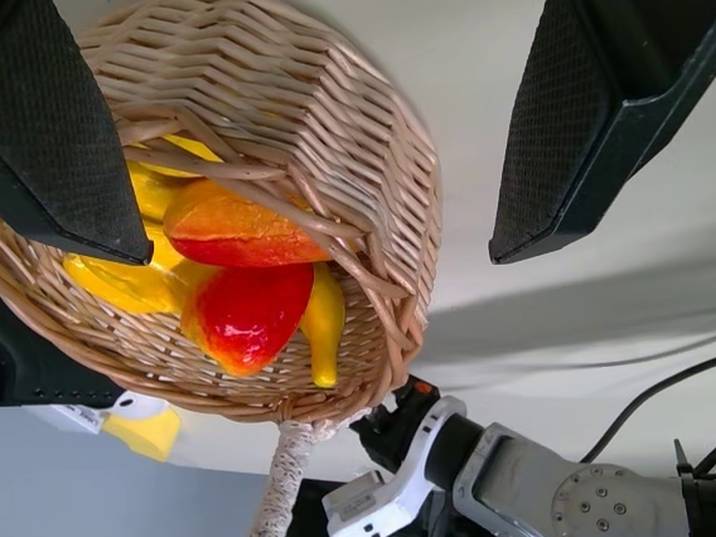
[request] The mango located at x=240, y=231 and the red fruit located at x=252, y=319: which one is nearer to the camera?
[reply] The mango located at x=240, y=231 and the red fruit located at x=252, y=319 differ in depth, and the closer of them is the mango.
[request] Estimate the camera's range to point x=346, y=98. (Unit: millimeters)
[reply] Seen from the camera, point x=346, y=98 lies at a depth of 183 millimeters.
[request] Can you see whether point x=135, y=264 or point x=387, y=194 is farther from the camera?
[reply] For point x=135, y=264 versus point x=387, y=194, the deeper object is point x=387, y=194.
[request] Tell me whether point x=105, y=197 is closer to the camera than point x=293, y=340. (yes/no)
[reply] Yes.
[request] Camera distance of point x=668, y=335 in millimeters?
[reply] The range from the camera to point x=668, y=335 is 311 millimeters.
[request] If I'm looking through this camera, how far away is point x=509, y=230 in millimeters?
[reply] Point x=509, y=230 sits 90 millimeters from the camera.
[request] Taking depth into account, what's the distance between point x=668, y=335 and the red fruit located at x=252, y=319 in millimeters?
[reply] Taking depth into account, point x=668, y=335 and the red fruit located at x=252, y=319 are 260 millimeters apart.
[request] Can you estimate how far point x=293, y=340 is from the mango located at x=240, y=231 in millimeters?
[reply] The distance from the mango located at x=240, y=231 to point x=293, y=340 is 106 millimeters.
